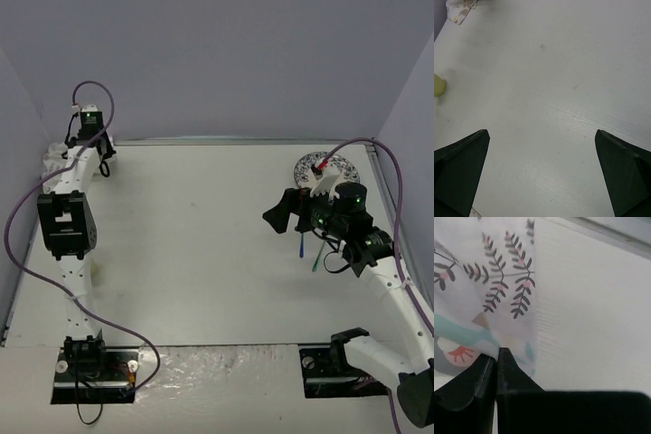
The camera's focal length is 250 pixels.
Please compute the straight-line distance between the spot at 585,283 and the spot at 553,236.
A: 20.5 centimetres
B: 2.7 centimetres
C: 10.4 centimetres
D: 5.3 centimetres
D
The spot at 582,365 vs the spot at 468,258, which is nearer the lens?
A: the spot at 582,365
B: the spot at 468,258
B
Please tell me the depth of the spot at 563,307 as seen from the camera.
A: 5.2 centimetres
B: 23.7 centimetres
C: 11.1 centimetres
B
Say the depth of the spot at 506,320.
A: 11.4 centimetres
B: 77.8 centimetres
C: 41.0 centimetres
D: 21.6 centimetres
D
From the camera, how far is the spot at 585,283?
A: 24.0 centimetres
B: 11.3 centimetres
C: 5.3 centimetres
A
